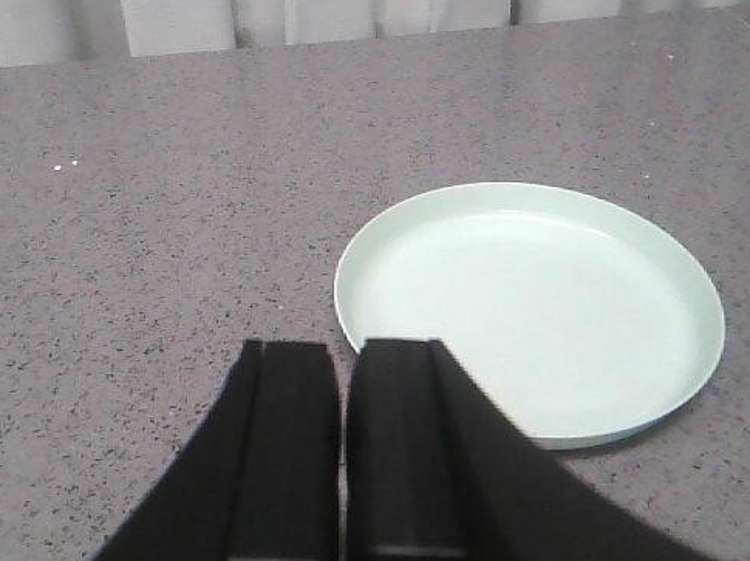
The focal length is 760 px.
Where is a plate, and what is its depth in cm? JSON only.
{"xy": [582, 317], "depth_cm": 37.9}
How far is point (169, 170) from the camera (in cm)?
51.5
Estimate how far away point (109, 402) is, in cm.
35.1
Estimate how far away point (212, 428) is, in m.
0.089
